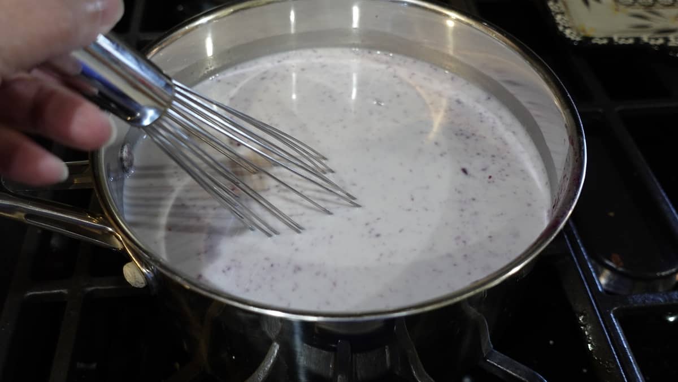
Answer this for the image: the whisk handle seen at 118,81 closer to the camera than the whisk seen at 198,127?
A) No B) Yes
B)
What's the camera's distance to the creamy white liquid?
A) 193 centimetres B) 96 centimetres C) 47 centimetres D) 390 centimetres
C)
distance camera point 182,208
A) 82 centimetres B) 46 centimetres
B)
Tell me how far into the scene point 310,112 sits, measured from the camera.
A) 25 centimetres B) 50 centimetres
B)
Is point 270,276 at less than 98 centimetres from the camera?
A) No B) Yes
B)
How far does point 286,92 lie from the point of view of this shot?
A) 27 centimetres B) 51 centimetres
B)
